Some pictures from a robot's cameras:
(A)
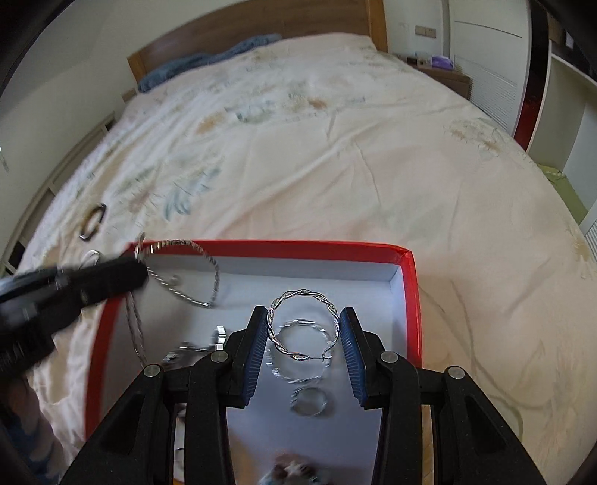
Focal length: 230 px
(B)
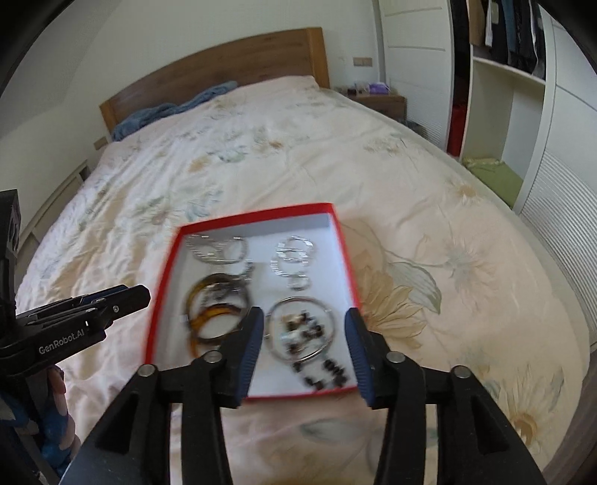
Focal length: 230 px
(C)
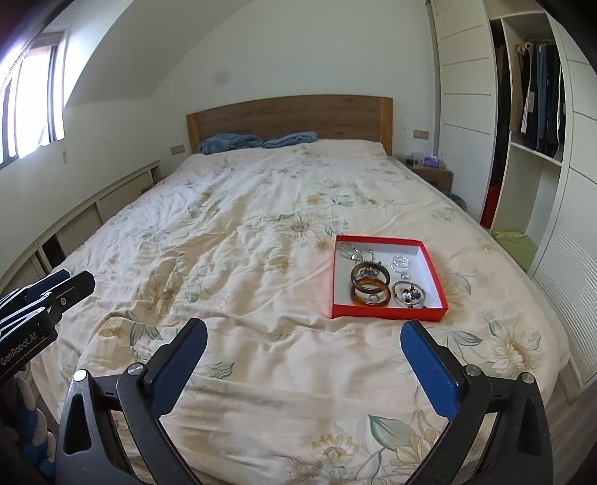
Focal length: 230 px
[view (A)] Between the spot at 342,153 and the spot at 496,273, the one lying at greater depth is the spot at 342,153.
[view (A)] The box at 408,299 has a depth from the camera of 10.7 centimetres.
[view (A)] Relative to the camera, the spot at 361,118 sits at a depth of 25.3 centimetres.
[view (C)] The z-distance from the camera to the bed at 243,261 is 53.1 centimetres.
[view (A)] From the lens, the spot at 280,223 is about 17.6 centimetres away.
